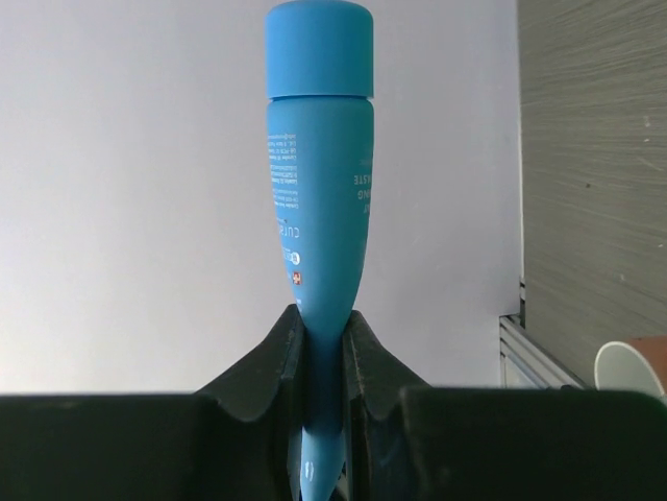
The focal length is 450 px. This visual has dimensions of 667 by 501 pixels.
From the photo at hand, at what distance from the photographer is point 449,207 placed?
0.764 m

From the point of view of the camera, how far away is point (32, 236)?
0.705 m

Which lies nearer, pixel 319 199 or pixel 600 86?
pixel 319 199

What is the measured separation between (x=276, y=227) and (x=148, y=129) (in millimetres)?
245

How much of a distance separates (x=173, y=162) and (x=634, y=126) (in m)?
0.604

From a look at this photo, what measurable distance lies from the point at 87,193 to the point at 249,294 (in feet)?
0.983

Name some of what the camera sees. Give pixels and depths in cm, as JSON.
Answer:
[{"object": "blue toothpaste tube", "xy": [318, 188], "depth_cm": 10.9}, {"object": "copper-coloured cup", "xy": [657, 365], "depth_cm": 31.9}]

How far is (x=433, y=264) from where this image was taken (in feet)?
2.581

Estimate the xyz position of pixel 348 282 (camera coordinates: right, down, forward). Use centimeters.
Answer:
(0.4, 0.8, 11.8)

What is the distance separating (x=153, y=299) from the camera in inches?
29.52

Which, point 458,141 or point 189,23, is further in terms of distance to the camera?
point 458,141

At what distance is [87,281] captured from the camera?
0.731 metres

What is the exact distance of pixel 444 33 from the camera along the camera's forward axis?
2.288 ft

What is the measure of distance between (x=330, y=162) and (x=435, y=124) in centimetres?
66.8

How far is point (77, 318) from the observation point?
745 mm

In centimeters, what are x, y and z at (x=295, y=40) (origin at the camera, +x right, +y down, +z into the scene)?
(-0.9, -4.7, 10.1)

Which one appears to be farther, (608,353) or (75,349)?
(75,349)

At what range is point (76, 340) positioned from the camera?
753 mm
